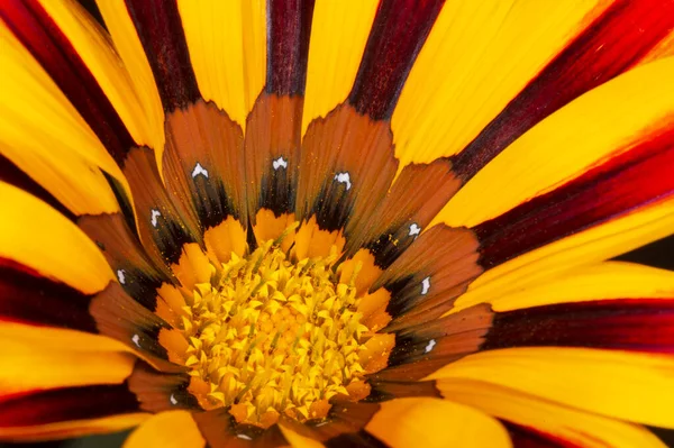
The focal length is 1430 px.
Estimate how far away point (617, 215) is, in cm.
11.6
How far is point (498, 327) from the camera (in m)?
0.118
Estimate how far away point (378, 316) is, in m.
0.129
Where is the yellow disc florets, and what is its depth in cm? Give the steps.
Position in the image: (273, 336)
Edge pixels: (188, 356), (358, 318)
Span in pixels = sqrt((358 - 188)^2 + (356 - 318)^2) = 174 px
Real span: about 1.5 cm
Distance from the camera = focal length * real span / span in pixels = 1430 * 1.5 / 174 = 12.3 cm
